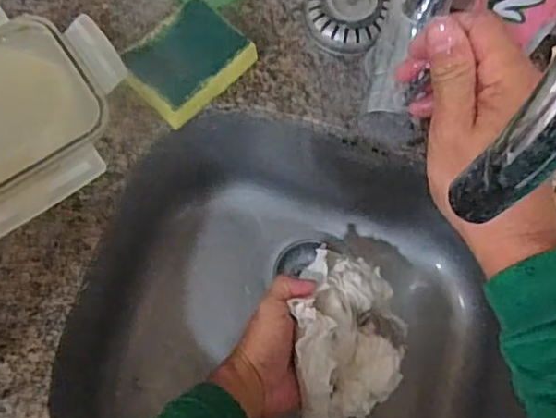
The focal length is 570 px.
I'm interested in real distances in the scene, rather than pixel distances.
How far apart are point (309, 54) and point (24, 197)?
0.28m

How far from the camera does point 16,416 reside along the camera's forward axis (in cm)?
40.1

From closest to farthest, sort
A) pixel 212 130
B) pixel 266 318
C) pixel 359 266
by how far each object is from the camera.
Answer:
pixel 266 318 → pixel 359 266 → pixel 212 130

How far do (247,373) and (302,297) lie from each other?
92 mm

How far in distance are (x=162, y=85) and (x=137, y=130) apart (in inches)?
1.83

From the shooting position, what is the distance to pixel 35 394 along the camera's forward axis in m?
0.41

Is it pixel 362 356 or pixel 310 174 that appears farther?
pixel 310 174

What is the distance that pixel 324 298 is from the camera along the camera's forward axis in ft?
1.78

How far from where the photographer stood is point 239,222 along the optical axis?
0.68 m

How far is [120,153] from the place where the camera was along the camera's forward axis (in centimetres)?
48.1

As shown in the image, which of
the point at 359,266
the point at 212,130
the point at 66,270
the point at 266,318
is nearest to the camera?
the point at 66,270

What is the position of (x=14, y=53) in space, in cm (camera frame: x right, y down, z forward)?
(-19.8, -11.6, 42.7)

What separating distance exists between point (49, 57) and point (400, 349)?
0.39 m

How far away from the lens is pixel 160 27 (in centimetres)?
49.3

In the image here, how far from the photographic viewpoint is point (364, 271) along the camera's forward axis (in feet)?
1.89

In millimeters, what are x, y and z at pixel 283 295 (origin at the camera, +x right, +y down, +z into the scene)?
(4, 79, 519)

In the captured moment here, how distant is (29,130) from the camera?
16.12 inches

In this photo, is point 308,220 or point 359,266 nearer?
point 359,266

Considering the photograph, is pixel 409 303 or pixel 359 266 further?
pixel 409 303

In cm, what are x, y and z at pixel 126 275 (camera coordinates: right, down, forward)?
(-16.3, 7.1, 60.3)

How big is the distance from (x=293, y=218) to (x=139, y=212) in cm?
18.5

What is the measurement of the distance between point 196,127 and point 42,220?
229 millimetres

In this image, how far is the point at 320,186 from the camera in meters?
0.69
